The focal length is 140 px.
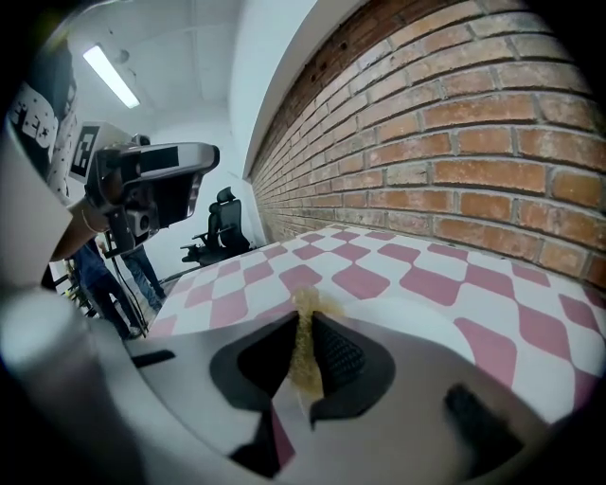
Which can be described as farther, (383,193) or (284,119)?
(284,119)

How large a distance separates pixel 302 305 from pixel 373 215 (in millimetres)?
393

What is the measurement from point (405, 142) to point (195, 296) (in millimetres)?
587

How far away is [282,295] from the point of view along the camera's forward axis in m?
0.223

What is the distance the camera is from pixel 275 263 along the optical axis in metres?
0.341

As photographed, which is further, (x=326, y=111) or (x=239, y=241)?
(x=239, y=241)

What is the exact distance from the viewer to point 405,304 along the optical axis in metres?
0.140

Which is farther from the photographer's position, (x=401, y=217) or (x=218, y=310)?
(x=401, y=217)

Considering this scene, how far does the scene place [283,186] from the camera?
3.380ft

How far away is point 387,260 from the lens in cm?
25.6

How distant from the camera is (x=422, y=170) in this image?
0.244 metres

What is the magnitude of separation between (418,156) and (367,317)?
1.138 feet

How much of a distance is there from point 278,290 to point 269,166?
4.177 feet

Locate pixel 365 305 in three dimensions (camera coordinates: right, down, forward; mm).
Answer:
(72, 75, 158)

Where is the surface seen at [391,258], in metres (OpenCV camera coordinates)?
(0.170, 0.028, 0.258)

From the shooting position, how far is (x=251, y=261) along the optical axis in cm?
38.0

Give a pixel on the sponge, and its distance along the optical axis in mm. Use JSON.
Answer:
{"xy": [306, 346], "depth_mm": 103}

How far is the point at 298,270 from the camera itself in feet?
0.950
